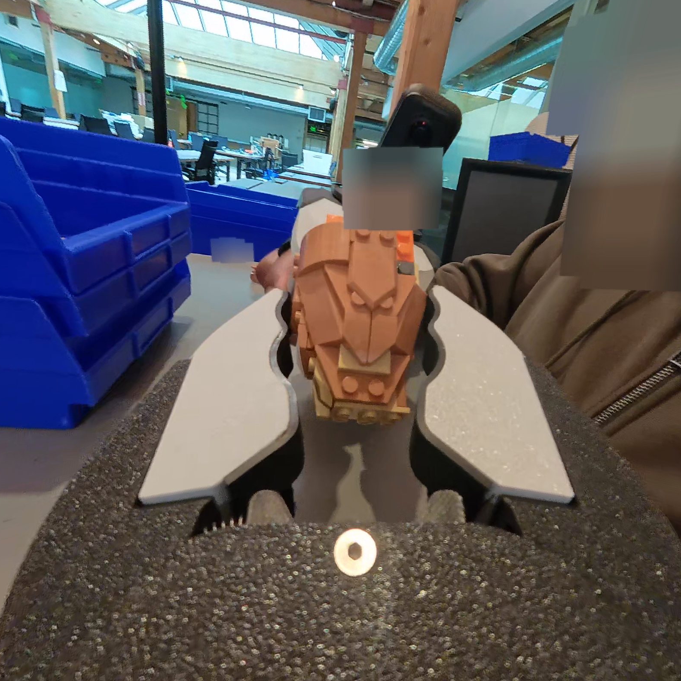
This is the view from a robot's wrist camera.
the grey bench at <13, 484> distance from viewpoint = 8.3 inches
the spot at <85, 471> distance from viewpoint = 2.7 inches
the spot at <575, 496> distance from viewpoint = 2.4 inches
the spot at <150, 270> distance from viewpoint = 11.3 inches
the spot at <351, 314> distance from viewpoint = 4.0 inches
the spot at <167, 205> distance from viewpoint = 13.2 inches
